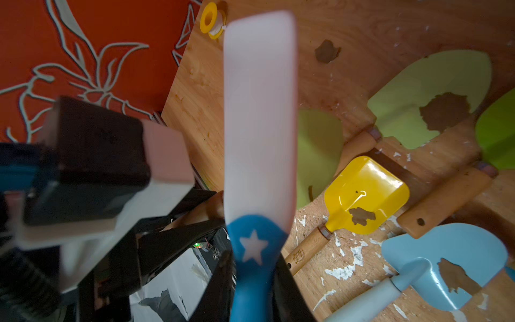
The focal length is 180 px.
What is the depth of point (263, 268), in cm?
7.0
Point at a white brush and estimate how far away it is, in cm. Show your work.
Location: (259, 111)
Edges: (224, 166), (297, 166)
Span in the image = 297 - 224 = 73 px
Real span ~ 2.9 cm
Distance = focal length * real span / span in the image = 180 * 2.9 / 73 = 7.2 cm
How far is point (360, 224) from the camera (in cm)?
23.0
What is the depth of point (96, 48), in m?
0.412
